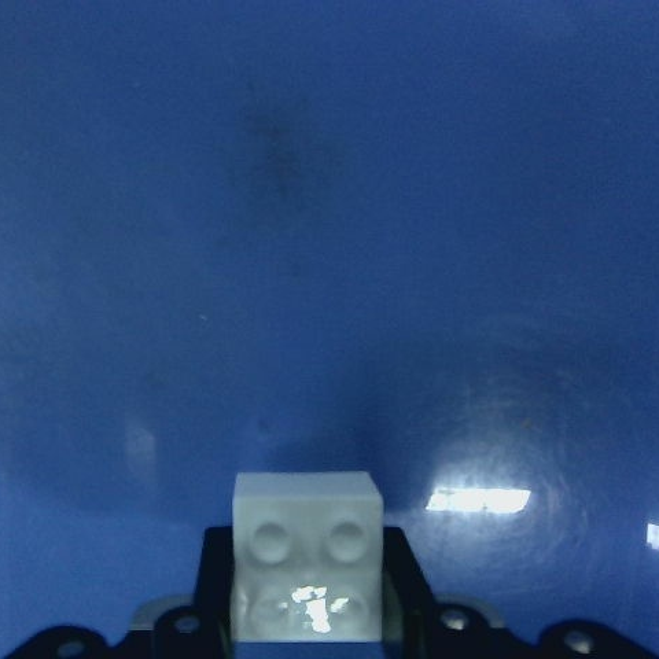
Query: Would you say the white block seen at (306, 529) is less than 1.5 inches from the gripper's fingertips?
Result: Yes.
